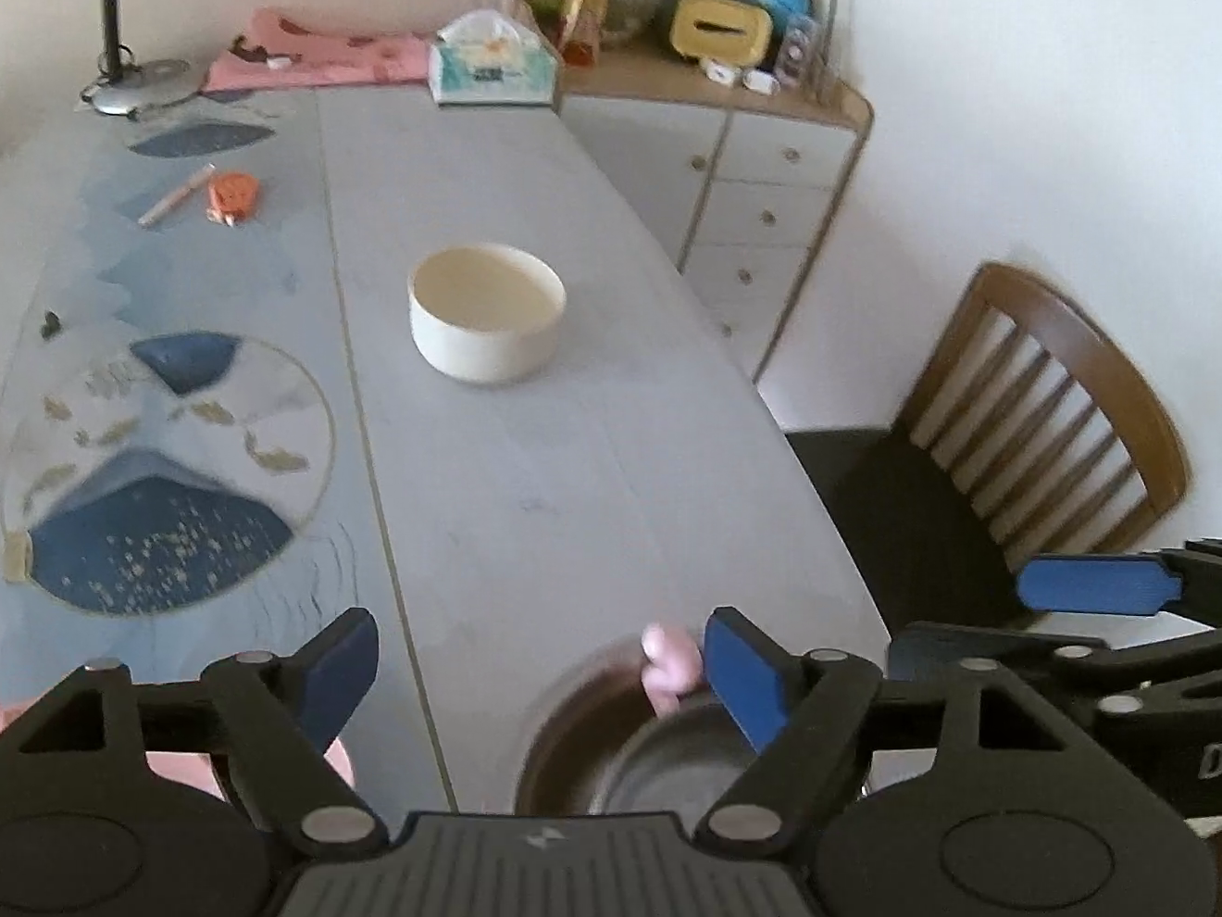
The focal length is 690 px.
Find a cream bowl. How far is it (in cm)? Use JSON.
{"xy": [485, 307], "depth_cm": 52.3}
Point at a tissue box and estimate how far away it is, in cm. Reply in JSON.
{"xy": [485, 56], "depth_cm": 79.6}
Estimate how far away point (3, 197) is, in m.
0.595
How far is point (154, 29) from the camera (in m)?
0.867
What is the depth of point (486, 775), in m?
0.317
